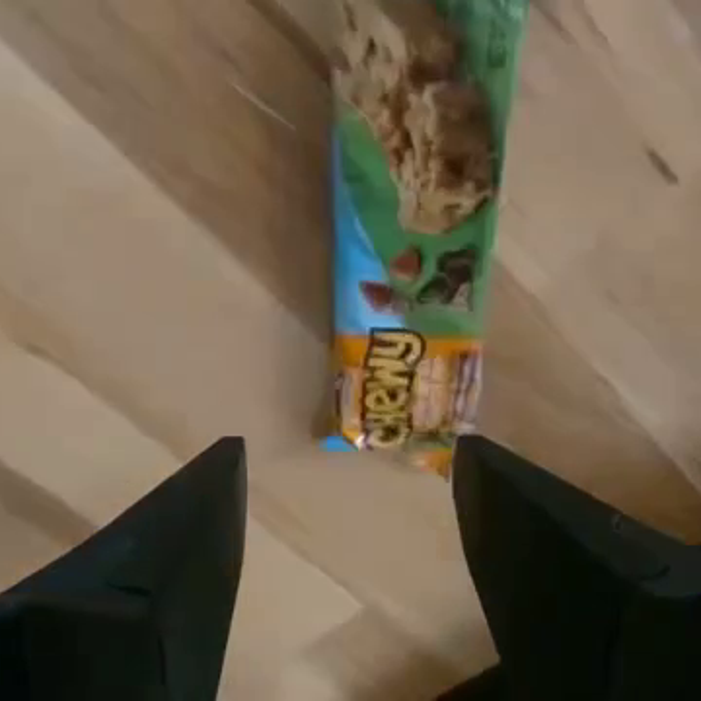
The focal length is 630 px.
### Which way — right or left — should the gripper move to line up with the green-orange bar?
Right

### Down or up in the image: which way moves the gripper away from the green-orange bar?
Down

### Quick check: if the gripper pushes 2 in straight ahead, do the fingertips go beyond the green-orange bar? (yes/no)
Yes

